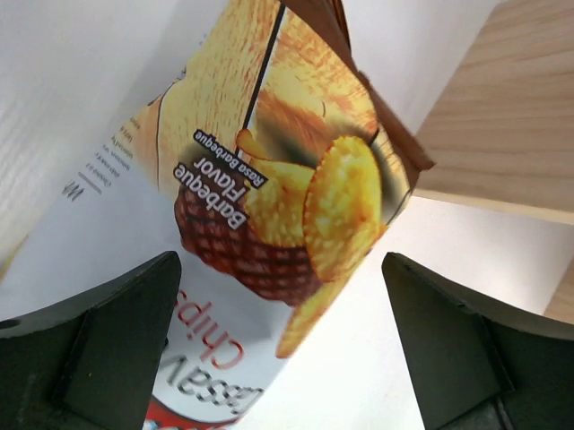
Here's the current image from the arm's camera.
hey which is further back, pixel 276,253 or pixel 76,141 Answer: Pixel 76,141
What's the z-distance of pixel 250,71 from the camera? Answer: Approx. 145 mm
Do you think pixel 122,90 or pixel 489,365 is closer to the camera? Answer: Pixel 489,365
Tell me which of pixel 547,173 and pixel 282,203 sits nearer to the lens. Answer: Pixel 282,203
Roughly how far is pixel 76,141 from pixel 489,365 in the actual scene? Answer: Approx. 197 mm
